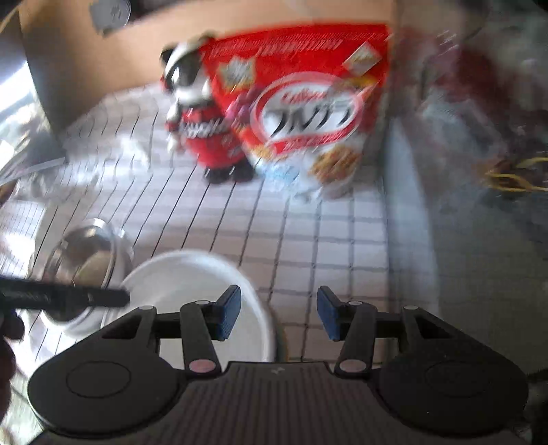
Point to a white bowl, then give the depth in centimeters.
(192, 284), 18.3 centimeters
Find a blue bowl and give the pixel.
not in this picture
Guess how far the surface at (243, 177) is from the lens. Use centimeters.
41.3 centimeters
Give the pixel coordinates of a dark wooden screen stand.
not in view
